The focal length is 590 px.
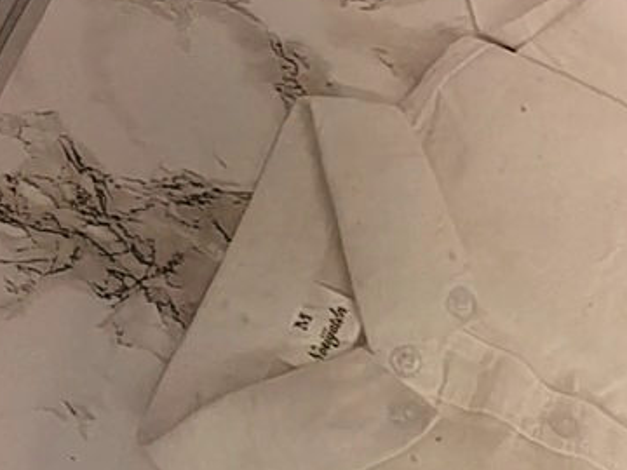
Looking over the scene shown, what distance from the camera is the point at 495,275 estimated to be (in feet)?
0.766

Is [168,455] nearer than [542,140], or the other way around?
[168,455]

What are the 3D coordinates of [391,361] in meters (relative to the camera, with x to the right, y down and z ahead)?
(0.029, 0.048, 0.219)

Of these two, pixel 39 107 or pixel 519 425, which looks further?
pixel 39 107

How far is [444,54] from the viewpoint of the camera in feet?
0.813

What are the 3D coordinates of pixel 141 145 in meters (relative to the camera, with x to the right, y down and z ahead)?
(-0.073, -0.038, 0.242)

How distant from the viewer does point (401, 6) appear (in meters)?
0.267

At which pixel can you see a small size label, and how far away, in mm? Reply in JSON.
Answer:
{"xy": [323, 324], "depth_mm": 230}

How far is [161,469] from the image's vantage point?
212mm

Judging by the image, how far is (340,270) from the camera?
23.6cm

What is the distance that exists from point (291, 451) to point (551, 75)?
19.4 centimetres

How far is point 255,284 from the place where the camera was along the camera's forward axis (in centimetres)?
23.2

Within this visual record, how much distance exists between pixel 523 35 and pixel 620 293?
0.127 meters

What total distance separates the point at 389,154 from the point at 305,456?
124mm

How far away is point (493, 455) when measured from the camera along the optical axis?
220 millimetres

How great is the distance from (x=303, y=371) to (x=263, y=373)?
1.7 centimetres

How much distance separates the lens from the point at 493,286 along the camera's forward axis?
0.765ft
